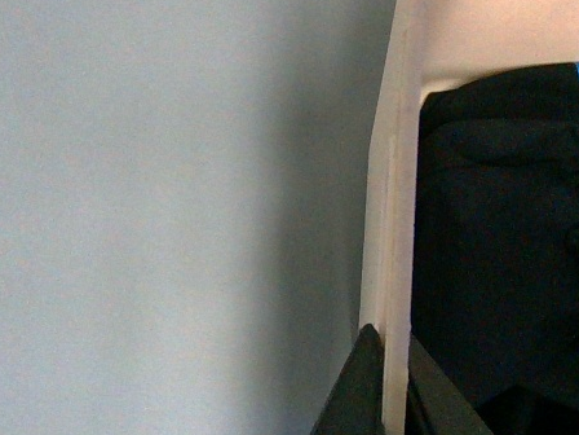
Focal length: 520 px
[request] In this picture, how far from the camera is pixel (473, 355)?
[reply] 22.3 cm.
[request] In this picture, how far from the camera is pixel (12, 139)?
[reply] 30.9 cm.
[request] In this picture, how far from the camera is pixel (104, 237)?
[reply] 30.2 cm.
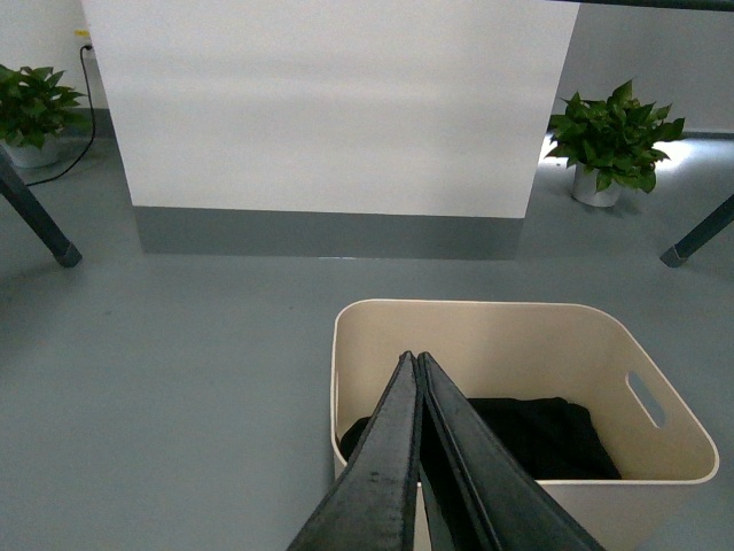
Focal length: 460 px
[request] In this picture, how far from the camera is pixel (555, 68)?
[reply] 88.6 cm.
[request] In this picture, how far from the camera is pixel (567, 192)?
[reply] 162.5 cm.
[request] In this picture, how far from the camera is pixel (112, 116)?
[reply] 90.1 cm.
